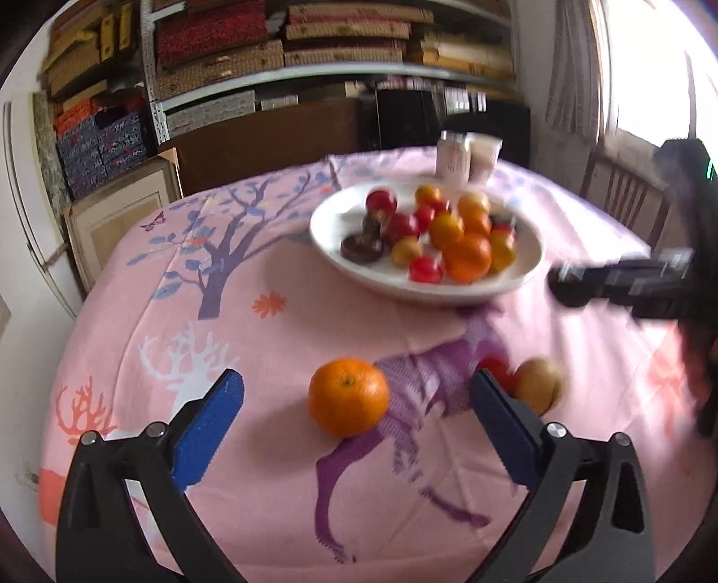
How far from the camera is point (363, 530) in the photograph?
10.7cm

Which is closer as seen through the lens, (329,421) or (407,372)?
(329,421)

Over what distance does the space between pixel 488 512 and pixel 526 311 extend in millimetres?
177

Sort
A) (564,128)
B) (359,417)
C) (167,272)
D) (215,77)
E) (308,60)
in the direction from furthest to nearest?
(564,128) > (308,60) > (215,77) > (167,272) > (359,417)

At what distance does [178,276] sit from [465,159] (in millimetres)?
490

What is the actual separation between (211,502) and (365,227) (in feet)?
0.955

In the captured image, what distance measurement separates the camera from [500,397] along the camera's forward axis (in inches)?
3.38

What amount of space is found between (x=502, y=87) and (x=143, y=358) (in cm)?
188.1

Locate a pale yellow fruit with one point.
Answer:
(539, 386)

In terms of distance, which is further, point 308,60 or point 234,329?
point 308,60

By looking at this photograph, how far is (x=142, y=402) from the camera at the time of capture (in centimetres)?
16.0

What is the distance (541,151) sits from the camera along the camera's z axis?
3.923ft

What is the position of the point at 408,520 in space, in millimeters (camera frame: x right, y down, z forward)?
(29, 121, 110)

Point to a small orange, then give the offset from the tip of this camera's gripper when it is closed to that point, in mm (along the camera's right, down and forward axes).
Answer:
(349, 397), offset (-3, 17, 4)

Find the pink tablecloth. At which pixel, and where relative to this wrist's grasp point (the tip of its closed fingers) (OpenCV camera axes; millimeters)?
(269, 337), offset (-69, -1, 84)

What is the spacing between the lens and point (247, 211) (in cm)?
40.5

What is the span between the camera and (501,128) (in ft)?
3.634

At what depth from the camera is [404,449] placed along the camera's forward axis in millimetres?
144

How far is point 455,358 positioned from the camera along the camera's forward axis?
19.0cm

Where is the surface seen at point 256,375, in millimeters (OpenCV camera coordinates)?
(-72, 58, 188)
